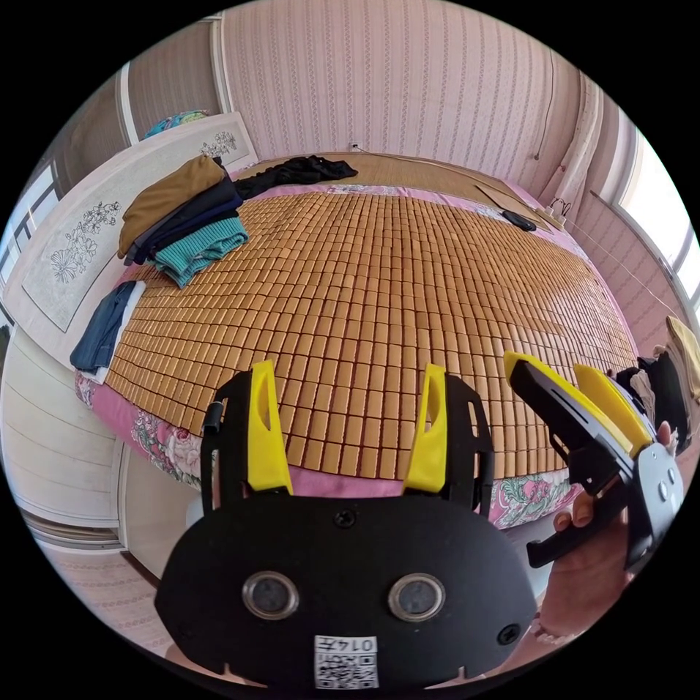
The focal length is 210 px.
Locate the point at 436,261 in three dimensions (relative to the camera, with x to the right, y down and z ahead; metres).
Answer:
(0.198, -0.205, 0.424)

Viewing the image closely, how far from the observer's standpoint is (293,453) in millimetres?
238

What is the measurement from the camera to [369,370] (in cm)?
29.8

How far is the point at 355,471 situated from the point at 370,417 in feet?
0.240

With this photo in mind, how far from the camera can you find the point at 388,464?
0.229 m

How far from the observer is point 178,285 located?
42.6cm

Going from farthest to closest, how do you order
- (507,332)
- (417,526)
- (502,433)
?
(507,332), (502,433), (417,526)

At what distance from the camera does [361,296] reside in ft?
1.217

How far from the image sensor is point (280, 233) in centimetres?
48.0

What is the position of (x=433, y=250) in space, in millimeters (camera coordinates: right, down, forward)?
(200, -241, 444)

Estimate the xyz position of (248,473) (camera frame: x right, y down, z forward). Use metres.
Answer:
(-0.036, 0.044, 0.060)

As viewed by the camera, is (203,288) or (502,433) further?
(203,288)

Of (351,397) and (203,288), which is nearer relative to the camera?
(351,397)

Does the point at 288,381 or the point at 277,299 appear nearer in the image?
the point at 288,381

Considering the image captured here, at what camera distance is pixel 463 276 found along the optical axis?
40.2cm

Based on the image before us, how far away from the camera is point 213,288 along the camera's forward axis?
399 mm

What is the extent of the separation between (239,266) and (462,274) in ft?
1.700

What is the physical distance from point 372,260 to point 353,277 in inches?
2.88

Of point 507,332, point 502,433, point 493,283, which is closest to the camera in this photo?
point 502,433

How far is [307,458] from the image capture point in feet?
0.770

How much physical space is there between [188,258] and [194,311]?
15.0 cm

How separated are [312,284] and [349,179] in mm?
729

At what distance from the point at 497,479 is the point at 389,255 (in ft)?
1.527
